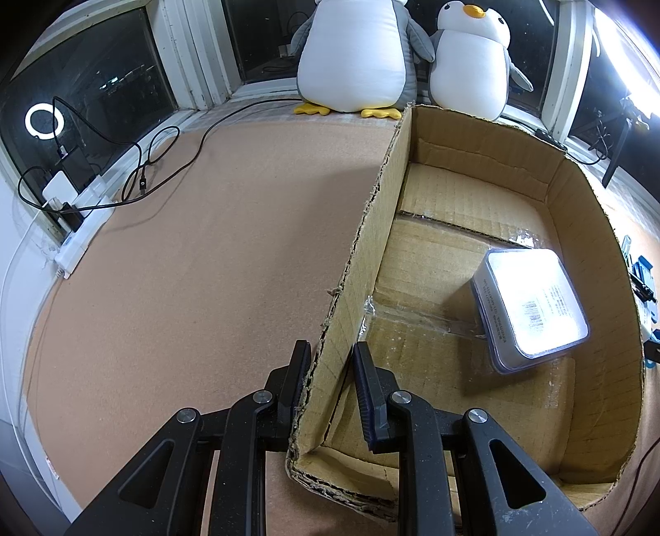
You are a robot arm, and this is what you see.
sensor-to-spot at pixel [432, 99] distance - 0.29 metres
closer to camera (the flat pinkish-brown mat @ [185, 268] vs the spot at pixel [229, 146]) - the flat pinkish-brown mat @ [185, 268]
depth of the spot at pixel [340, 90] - 0.27 metres
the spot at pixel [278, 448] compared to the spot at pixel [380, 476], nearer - the spot at pixel [278, 448]
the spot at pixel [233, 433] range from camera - 0.06 metres
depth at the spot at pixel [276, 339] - 0.15 metres
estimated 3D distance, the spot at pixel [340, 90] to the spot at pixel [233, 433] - 0.37 metres
